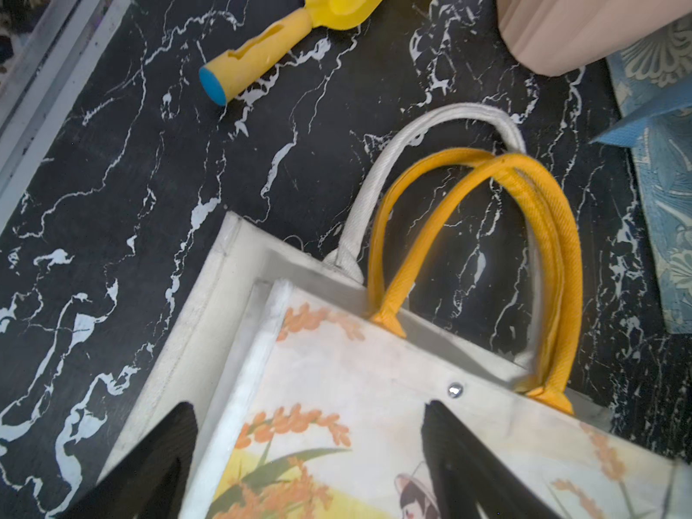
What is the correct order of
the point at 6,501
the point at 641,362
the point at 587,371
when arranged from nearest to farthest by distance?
the point at 6,501, the point at 587,371, the point at 641,362

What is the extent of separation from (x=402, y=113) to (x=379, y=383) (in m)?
0.207

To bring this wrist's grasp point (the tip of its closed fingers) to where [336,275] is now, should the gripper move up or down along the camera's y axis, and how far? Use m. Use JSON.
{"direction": "up", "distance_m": 0.038}

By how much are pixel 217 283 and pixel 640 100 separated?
437 mm

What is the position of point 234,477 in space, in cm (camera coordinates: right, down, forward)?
(-6.5, 11.8, 16.4)

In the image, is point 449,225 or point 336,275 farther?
point 449,225

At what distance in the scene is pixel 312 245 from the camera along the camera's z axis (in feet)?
0.757

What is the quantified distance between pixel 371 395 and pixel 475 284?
0.142m

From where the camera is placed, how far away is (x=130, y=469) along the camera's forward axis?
0.060 meters

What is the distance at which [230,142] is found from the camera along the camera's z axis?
8.43 inches

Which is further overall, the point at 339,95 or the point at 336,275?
the point at 339,95

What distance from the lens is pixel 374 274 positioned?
21.5 centimetres

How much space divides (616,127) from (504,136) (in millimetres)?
71

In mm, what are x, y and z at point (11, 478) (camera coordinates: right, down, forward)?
(-215, 133, 164)

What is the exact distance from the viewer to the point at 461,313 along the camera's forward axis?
0.878 ft

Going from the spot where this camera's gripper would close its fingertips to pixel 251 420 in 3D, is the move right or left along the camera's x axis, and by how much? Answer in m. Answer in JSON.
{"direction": "left", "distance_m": 0.044}

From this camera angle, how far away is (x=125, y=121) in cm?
19.2

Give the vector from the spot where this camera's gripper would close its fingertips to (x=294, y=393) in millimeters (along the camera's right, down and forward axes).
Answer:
(-21, 28, 80)

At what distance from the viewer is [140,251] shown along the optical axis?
19.2 centimetres

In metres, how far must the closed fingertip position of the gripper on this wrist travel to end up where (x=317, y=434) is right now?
0.098

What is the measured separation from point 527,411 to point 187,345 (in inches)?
9.42

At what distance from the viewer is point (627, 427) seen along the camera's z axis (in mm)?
319

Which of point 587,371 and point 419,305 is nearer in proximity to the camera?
point 419,305

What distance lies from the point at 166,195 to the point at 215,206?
35 mm

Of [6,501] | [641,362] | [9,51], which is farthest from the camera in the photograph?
[641,362]

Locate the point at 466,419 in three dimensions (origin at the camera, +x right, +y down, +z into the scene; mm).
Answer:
(81, 103, 213)

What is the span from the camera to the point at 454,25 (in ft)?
0.918
